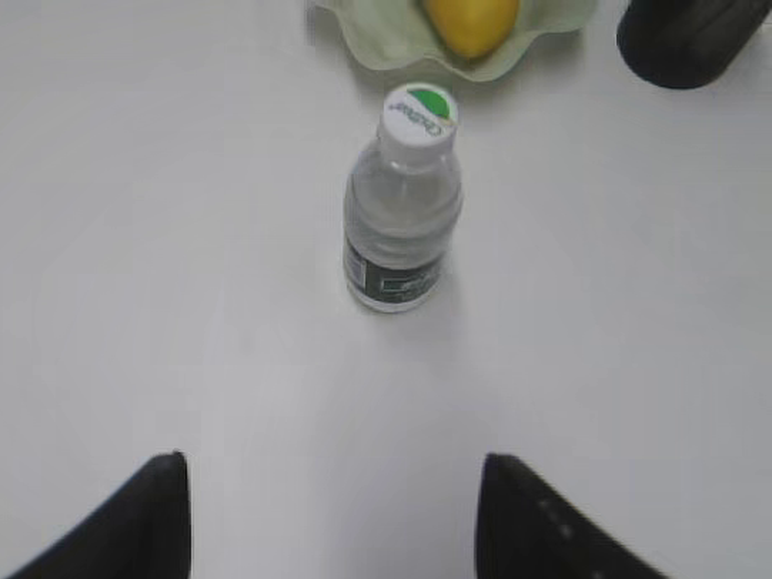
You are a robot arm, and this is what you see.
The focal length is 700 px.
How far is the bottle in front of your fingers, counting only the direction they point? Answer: 22.3cm more.
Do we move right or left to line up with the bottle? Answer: The bottle? right.
